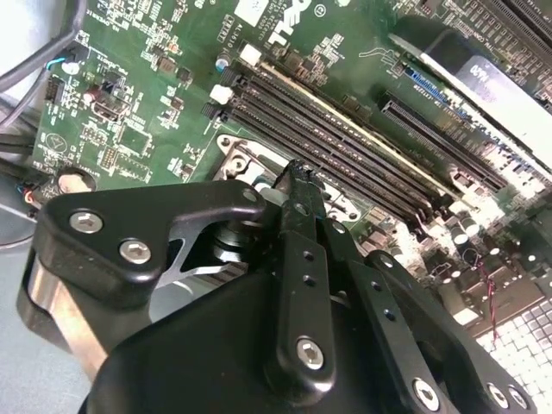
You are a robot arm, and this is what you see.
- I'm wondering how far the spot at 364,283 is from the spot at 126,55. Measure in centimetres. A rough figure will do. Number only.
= 16
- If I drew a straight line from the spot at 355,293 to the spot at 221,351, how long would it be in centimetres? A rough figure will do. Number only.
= 4
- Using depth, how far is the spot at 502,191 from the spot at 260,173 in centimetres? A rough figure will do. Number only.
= 15
